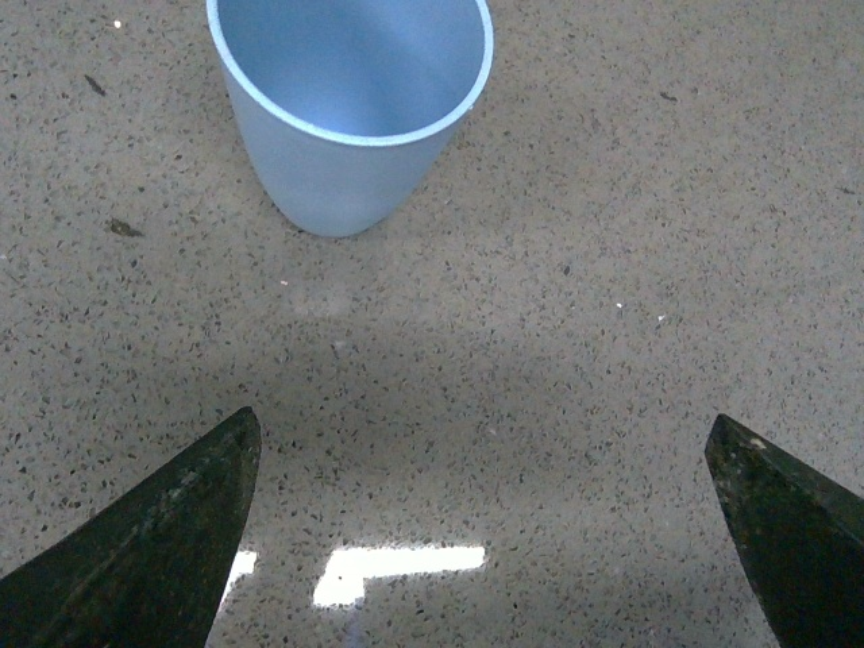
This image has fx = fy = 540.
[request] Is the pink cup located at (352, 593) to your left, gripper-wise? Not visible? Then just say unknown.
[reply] unknown
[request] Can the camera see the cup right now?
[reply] Yep
